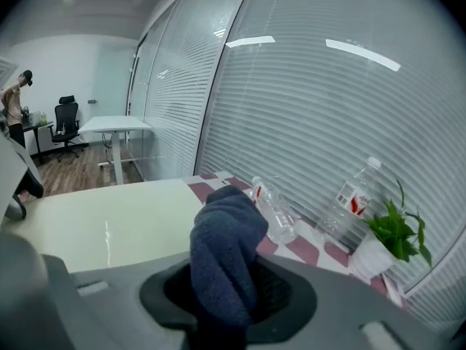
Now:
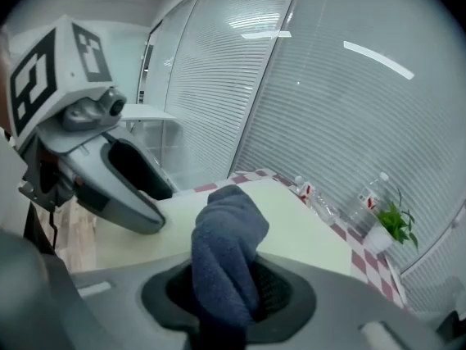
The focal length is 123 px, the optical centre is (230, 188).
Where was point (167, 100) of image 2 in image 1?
[146, 110]
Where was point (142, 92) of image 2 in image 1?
[130, 104]
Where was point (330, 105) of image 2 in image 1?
[289, 88]
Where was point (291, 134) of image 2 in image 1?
[248, 129]
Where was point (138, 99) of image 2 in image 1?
[128, 111]
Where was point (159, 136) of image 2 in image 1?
[141, 146]
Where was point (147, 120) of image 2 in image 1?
[123, 130]
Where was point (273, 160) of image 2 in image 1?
[232, 162]
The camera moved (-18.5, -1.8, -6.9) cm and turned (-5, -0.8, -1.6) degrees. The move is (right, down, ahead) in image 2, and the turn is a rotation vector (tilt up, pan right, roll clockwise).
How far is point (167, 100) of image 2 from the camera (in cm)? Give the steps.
Same point in image 1: (146, 110)
Lens distortion: too large to triangulate
Depth by eye ≈ 102.7 cm
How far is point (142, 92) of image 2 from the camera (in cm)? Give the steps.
Same point in image 1: (130, 104)
Lens distortion: too large to triangulate
Depth by eye ≈ 171.9 cm
